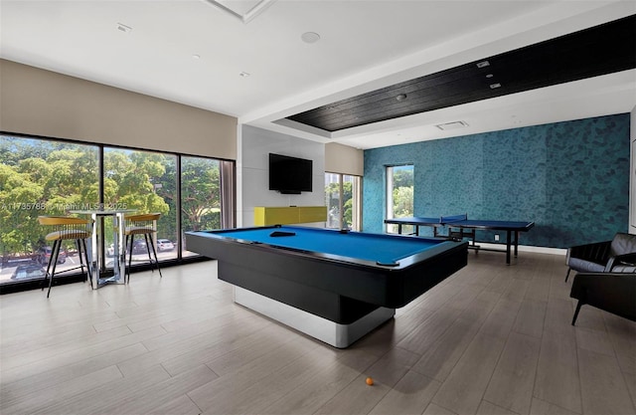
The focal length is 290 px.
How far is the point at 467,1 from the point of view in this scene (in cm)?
258

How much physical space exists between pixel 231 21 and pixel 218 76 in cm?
140

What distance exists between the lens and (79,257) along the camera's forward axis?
4.14 metres

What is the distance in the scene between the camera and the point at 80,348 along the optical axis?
2318 millimetres

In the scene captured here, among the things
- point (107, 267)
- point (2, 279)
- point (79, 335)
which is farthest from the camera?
point (107, 267)

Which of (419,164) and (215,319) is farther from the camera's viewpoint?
(419,164)

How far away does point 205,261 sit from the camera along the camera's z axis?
5.74 metres

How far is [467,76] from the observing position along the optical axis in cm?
411

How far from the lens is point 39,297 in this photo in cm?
358

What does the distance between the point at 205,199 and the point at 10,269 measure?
2.88 meters

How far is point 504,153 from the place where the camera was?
6969 mm

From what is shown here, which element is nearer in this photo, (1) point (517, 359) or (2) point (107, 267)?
(1) point (517, 359)

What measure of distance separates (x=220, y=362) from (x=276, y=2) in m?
3.07

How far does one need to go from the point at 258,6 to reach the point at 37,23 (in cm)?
232

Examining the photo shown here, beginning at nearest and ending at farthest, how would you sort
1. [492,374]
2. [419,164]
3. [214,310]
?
[492,374], [214,310], [419,164]

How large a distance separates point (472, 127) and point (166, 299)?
7.08 metres

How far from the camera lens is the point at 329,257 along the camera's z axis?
6.30 ft

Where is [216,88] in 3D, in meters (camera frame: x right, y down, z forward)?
(-1.64, -1.92, 4.59)

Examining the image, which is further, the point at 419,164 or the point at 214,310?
the point at 419,164

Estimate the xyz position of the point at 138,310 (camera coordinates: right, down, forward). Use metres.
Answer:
(-1.97, 1.12, 3.14)

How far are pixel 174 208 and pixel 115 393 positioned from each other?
4035mm

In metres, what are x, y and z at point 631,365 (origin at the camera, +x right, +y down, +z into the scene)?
(2.30, 1.16, 2.10)

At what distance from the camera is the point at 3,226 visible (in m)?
3.77
